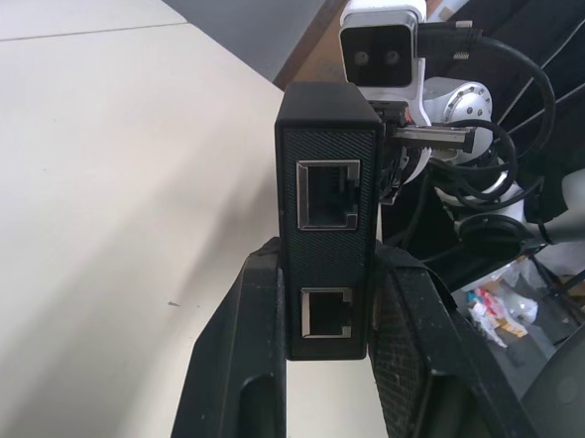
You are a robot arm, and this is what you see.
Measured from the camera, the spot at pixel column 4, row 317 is 173 millimeters away.
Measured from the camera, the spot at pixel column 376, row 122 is 74 millimeters away.
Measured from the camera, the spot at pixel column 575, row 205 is 375 millimeters away.
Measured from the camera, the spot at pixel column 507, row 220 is 387 millimeters away.
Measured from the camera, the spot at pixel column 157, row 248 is 255 millimeters away.
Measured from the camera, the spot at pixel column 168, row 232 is 270 millimeters away.
